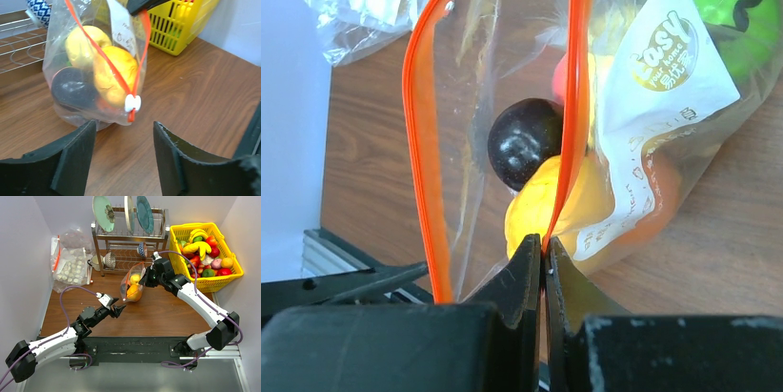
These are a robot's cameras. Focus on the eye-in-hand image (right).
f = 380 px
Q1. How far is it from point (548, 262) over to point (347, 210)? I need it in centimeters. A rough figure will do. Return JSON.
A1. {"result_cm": 62}

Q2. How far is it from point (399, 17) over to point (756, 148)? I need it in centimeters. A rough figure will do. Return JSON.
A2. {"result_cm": 44}

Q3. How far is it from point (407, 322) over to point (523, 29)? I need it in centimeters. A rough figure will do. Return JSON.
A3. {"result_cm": 42}

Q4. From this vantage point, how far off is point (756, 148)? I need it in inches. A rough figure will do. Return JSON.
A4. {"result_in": 11}

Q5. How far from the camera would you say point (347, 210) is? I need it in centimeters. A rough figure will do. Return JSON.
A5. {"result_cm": 65}

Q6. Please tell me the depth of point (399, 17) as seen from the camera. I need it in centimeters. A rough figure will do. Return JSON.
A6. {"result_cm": 48}

